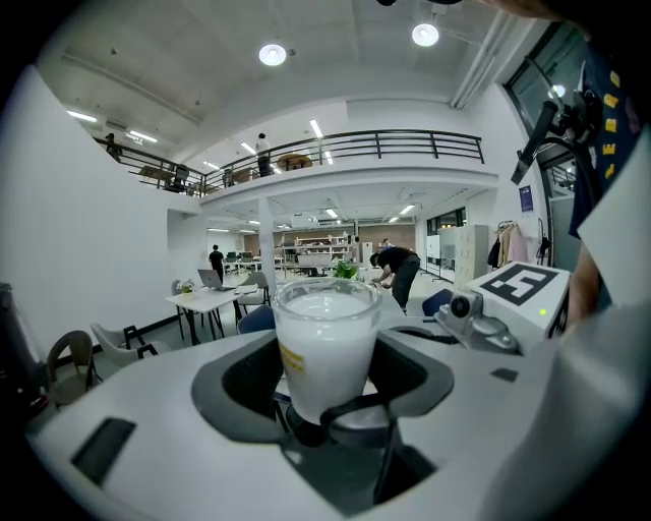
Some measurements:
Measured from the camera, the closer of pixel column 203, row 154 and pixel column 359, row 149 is pixel column 359, row 149.
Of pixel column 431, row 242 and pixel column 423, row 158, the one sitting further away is pixel column 431, row 242.
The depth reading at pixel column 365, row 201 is 15 feet.
